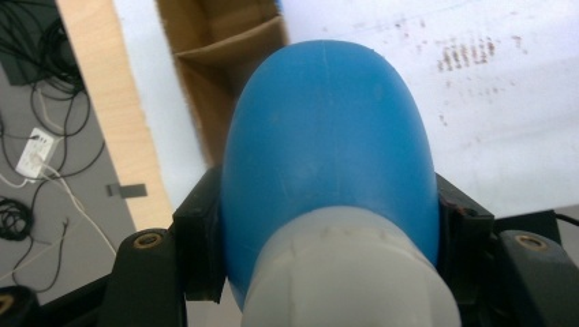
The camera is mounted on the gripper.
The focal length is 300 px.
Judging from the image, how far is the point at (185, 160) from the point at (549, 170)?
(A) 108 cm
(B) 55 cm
B
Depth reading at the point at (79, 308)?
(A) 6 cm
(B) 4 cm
A
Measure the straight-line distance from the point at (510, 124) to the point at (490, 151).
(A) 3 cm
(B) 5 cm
B
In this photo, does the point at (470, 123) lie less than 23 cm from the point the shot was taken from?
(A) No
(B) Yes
A
